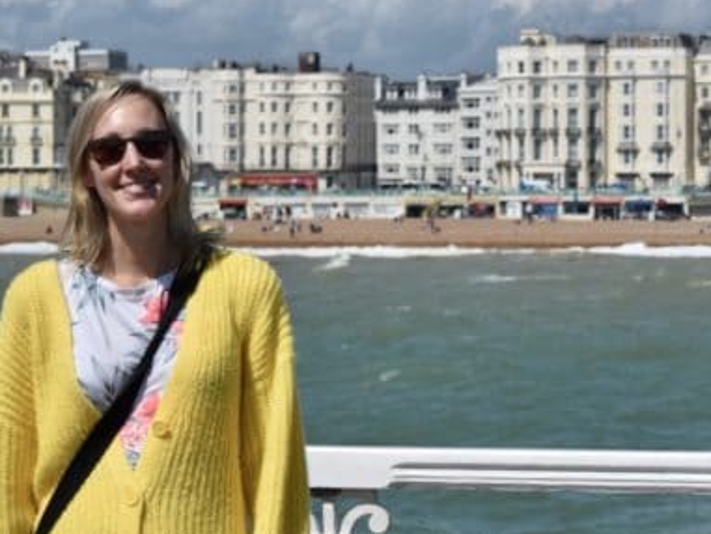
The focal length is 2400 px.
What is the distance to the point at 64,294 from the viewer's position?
4.42m

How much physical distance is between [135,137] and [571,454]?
3.62ft

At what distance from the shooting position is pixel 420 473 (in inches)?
197

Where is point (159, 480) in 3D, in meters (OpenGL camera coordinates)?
(-0.35, -0.38, -4.27)

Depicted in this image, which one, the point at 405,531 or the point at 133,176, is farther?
the point at 405,531

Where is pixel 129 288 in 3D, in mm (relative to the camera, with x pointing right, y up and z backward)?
(-414, -39, -4427)

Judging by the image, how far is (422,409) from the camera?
139ft

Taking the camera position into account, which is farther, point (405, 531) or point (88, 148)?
point (405, 531)

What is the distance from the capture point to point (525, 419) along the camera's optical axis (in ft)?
133

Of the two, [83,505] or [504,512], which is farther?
[504,512]

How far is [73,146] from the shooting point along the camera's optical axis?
443 cm

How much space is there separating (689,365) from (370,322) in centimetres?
1932

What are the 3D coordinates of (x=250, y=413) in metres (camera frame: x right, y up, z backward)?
(-0.19, -0.27, -4.37)

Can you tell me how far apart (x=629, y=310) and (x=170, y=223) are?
71800mm

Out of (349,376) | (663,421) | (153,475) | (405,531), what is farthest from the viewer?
(349,376)

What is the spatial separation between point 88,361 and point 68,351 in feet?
0.16

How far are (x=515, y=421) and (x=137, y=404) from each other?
1427 inches

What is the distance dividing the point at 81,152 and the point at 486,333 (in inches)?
2403

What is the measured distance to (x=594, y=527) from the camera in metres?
24.3

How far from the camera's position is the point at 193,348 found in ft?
14.1

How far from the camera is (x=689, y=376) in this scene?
162 ft

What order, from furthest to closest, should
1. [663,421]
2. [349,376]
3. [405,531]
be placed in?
1. [349,376]
2. [663,421]
3. [405,531]

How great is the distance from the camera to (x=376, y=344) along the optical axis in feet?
199
